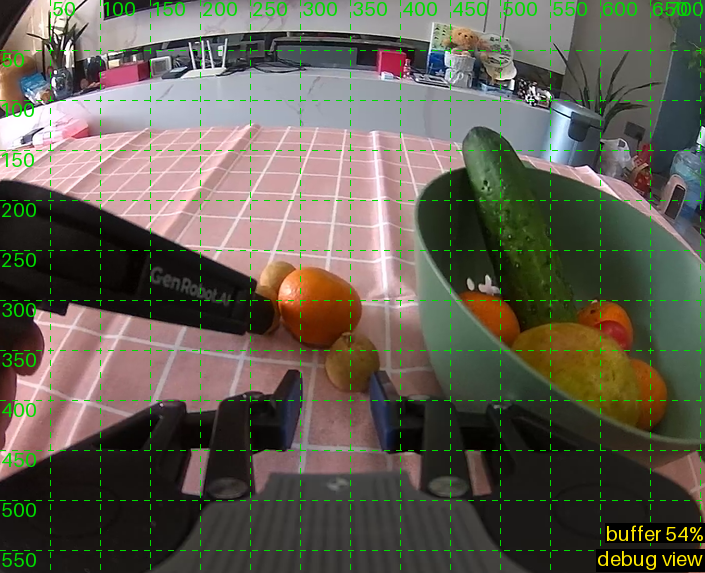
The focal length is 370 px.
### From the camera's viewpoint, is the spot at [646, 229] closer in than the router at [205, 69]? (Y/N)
Y

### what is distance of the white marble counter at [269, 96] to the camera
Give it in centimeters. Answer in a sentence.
Measured from the camera, the white marble counter at [269, 96] is 144 cm away.

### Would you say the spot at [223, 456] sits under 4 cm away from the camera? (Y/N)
N

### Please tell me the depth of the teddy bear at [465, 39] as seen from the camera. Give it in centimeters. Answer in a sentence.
The estimated depth of the teddy bear at [465, 39] from the camera is 140 cm.

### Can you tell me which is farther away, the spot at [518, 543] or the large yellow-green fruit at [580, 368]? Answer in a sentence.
Of the spot at [518, 543] and the large yellow-green fruit at [580, 368], the one sitting further away is the large yellow-green fruit at [580, 368].

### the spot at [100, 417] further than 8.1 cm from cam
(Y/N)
Y

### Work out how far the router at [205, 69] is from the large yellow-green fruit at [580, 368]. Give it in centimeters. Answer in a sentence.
Going straight from the router at [205, 69] to the large yellow-green fruit at [580, 368] covers 189 cm.

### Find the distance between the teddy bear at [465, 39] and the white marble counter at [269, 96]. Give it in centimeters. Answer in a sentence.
A straight line from the teddy bear at [465, 39] to the white marble counter at [269, 96] would be 93 cm long.

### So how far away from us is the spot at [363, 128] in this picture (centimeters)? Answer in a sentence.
The spot at [363, 128] sits 154 cm from the camera.

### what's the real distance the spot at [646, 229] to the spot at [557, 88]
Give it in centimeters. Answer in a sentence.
A straight line from the spot at [646, 229] to the spot at [557, 88] would be 191 cm long.

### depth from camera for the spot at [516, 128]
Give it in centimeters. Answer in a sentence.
The distance from the camera to the spot at [516, 128] is 150 cm.

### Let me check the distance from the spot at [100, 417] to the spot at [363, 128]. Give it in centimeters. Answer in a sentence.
distance from the spot at [100, 417] to the spot at [363, 128] is roughly 160 cm

